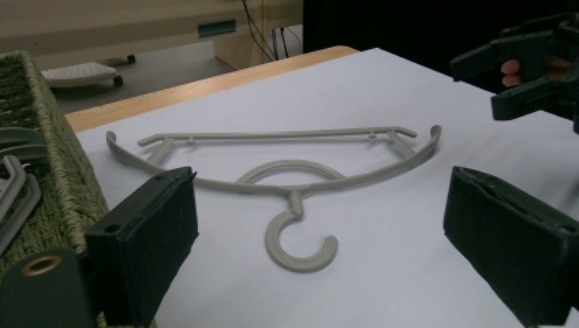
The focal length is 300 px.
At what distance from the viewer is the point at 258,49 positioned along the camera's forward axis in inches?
67.91

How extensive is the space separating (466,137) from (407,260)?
24.7 cm

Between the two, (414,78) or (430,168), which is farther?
(414,78)

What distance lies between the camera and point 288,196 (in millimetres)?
302

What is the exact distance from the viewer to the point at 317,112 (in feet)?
1.457

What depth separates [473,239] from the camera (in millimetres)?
83

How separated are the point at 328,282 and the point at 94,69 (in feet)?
6.085

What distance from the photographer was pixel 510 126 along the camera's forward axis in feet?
1.465

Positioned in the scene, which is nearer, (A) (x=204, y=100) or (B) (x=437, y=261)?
(B) (x=437, y=261)

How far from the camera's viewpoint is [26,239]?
245 millimetres

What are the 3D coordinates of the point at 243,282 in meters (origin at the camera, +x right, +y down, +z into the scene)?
(-0.036, 0.095, 0.234)

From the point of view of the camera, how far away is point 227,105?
44.2 centimetres

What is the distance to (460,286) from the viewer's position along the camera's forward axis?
0.794ft

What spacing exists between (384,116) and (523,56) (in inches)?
7.46

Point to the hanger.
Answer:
(294, 198)

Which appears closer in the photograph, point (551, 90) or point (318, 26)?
point (551, 90)

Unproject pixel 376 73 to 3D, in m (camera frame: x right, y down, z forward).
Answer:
(0.171, -0.175, 0.574)

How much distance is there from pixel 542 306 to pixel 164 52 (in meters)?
2.357
